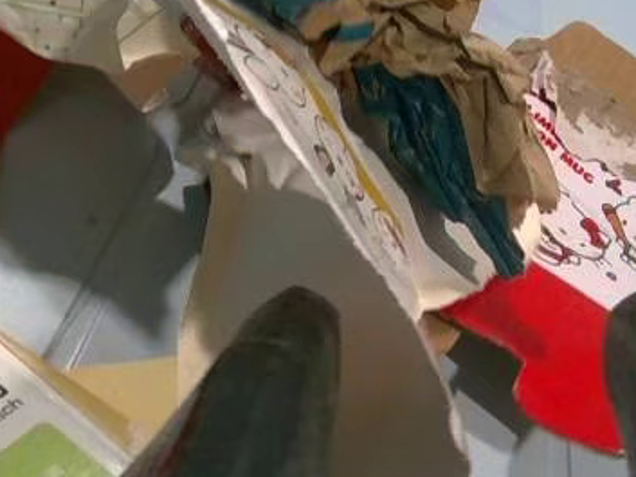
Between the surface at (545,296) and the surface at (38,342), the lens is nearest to the surface at (38,342).
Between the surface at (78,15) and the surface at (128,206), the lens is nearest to the surface at (78,15).
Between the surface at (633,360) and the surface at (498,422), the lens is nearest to the surface at (633,360).
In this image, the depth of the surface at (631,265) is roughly 189 mm.
